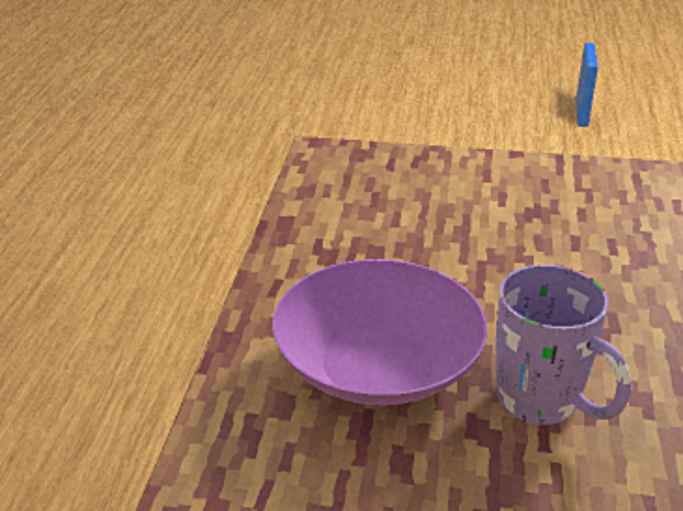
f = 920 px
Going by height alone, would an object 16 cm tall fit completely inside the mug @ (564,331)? no
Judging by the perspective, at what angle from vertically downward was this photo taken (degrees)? 55 degrees
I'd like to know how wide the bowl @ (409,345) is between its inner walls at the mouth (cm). 17 cm
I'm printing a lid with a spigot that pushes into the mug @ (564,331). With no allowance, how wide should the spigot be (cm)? 7 cm
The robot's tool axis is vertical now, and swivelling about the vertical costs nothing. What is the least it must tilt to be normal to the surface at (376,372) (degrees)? 0 degrees
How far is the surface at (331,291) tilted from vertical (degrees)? 39 degrees
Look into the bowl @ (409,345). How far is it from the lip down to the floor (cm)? 4 cm
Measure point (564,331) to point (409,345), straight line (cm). 17 cm
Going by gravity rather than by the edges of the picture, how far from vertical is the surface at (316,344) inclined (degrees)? 54 degrees
